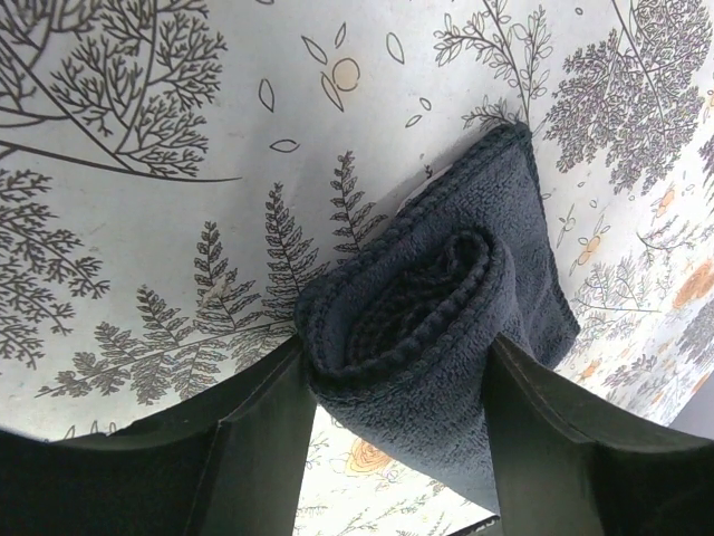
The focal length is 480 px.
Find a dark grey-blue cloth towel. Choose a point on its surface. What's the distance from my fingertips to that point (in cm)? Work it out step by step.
Where the fingertips would meet: pixel (398, 336), depth ≈ 14.9 cm
Dark grey-blue cloth towel: pixel (452, 281), depth ≈ 13.7 cm
Ahead = object depth − fingertip depth = 13.7 − 14.9 = -1.2 cm
Right of the fingertips ≈ 1.5 cm
Down from the fingertips ≈ -1.7 cm
Distance = √(ahead² + right² + down²) = √((-1.2)² + 1.5² + (-1.7)²) = 2.6 cm
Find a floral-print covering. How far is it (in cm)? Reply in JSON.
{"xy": [186, 144], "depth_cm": 9.7}
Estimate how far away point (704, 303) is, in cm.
43.3
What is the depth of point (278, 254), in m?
0.125
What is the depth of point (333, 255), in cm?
13.6
